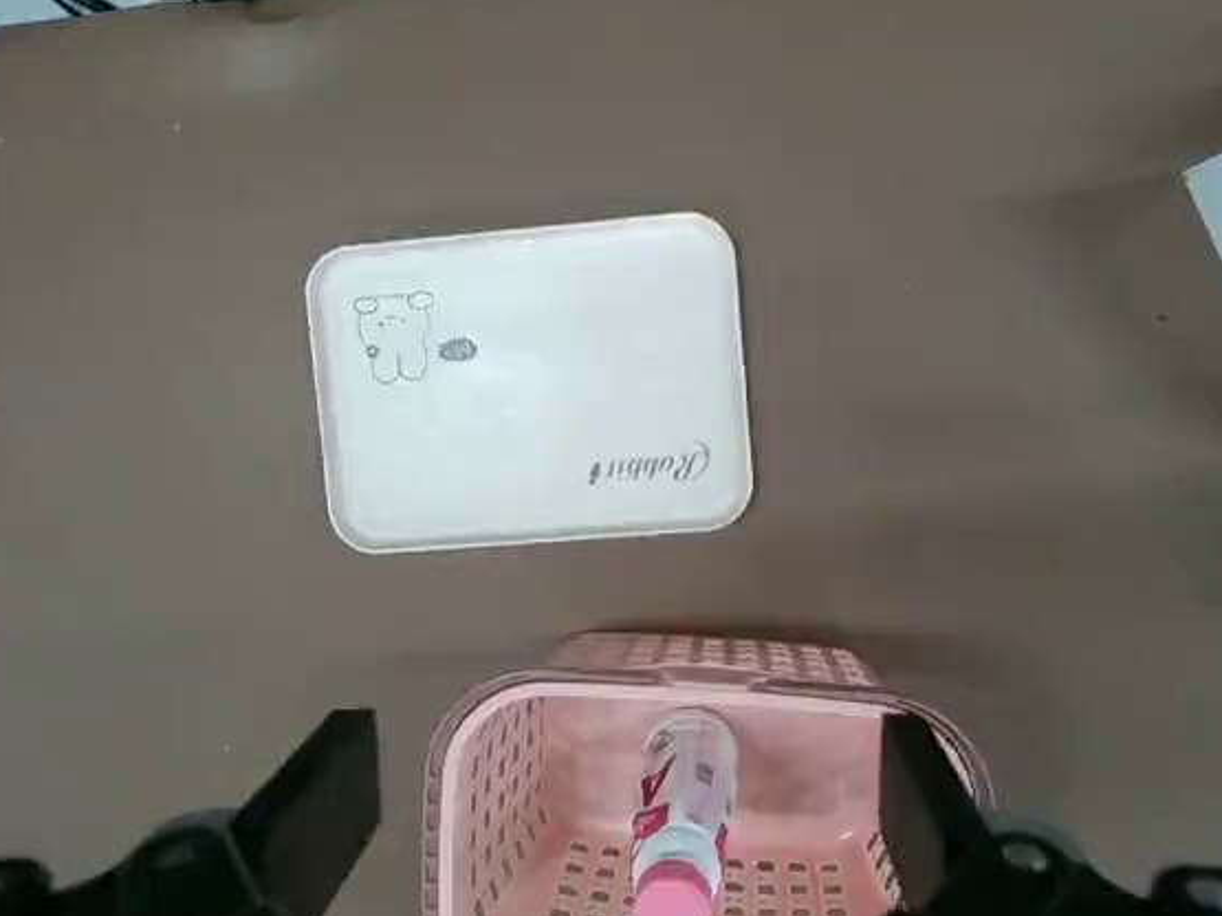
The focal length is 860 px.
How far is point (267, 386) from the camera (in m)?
0.628
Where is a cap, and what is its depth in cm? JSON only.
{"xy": [672, 908], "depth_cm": 41.9}
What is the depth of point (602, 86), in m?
0.597
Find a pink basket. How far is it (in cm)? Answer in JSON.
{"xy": [536, 756], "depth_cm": 60.0}
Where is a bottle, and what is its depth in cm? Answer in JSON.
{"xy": [688, 771], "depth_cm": 51.0}
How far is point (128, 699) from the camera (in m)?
0.652
